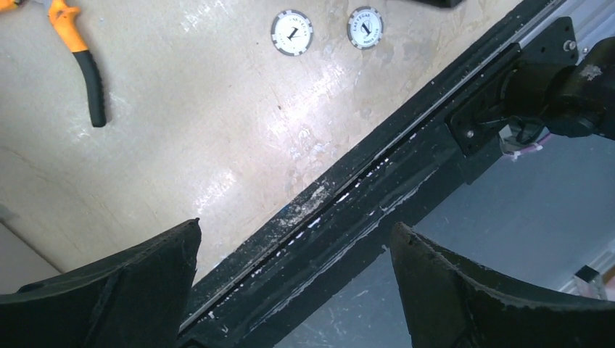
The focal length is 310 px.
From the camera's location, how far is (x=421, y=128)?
0.379 metres

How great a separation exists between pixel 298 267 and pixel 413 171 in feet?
0.623

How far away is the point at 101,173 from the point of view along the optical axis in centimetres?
28.4

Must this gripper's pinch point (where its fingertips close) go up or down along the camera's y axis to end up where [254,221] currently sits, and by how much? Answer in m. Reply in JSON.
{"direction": "down", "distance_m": 0.026}

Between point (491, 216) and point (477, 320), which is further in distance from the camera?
point (491, 216)

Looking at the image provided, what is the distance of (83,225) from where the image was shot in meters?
0.295

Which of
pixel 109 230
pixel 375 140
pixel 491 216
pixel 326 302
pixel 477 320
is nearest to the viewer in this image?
pixel 477 320

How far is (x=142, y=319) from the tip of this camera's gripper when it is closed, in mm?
72

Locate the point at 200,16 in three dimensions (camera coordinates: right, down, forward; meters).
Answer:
(-0.096, -0.138, 0.266)

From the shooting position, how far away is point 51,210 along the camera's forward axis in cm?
28.1

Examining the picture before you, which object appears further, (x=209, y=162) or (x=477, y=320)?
(x=209, y=162)

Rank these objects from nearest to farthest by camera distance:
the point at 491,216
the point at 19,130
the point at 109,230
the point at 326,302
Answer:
1. the point at 19,130
2. the point at 109,230
3. the point at 326,302
4. the point at 491,216

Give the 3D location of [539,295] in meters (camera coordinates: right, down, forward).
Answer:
(0.051, 0.026, 0.069)

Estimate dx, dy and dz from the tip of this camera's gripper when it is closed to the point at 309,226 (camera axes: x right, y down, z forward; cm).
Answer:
(0.4, 3.6, 23.0)

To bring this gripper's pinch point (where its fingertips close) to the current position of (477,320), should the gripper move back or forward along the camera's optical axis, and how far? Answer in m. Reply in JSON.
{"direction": "back", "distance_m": 0.076}

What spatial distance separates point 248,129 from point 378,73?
0.154m

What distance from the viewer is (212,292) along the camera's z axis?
0.370 meters

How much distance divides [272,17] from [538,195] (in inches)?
18.97

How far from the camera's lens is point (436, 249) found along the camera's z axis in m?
0.106

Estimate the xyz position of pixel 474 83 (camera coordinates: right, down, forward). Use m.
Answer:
(0.199, -0.114, 0.380)

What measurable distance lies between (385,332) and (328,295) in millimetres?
144

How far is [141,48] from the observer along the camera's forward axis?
0.260 m

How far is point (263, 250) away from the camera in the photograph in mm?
372

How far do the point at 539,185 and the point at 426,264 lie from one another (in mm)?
496

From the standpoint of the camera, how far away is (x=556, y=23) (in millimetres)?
382

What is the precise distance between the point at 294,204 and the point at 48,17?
26.9 cm

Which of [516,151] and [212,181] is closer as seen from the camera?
[212,181]
